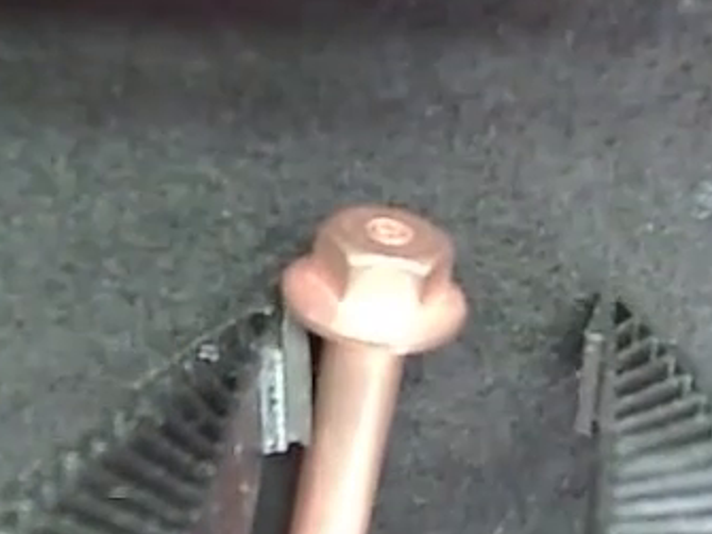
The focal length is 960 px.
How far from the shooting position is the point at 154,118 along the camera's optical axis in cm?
13.5

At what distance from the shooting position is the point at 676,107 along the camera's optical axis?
13.4 cm

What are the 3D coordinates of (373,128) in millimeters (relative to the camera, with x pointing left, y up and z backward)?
(-2, 20, -136)

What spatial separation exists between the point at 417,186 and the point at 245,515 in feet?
0.171

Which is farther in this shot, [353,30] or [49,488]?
[353,30]

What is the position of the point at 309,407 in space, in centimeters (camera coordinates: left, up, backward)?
(0.6, -1.9, -13.3)

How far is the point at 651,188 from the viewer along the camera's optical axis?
0.455 ft

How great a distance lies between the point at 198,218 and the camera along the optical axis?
14.1 cm

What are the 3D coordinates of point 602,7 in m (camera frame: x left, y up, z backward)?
(-0.034, 0.035, -0.129)

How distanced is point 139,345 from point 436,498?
54 millimetres

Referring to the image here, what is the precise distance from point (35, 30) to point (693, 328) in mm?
104

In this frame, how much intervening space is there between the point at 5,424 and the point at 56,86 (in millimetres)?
54

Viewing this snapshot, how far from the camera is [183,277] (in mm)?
145

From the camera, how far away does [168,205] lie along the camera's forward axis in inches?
5.52

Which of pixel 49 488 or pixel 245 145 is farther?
pixel 245 145

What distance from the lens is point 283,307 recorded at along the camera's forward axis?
12.9 cm

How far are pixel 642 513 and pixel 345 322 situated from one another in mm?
46

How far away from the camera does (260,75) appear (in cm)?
13.3

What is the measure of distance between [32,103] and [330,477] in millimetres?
66

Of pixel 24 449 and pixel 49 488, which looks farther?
pixel 24 449

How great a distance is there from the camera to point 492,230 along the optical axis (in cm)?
14.2
